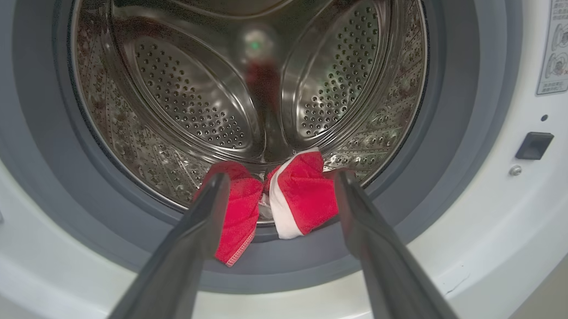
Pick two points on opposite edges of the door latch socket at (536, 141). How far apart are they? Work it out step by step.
True size ≈ 2.2 cm
Endpoints: (527, 159), (541, 132)
Apparent size = √((541 − 527)² + (159 − 132)²) = 30 px
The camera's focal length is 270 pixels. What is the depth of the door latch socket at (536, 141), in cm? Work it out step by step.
Depth = focal length × true size ÷ apparent size = 270 × 2.2 ÷ 30 = 19.8 cm
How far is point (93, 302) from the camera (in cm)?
23.6
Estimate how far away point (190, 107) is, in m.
0.535
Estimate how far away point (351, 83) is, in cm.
50.6
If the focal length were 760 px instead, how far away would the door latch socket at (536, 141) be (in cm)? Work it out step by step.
Depth = focal length × true size ÷ apparent size = 760 × 2.2 ÷ 30 = 55.7 cm
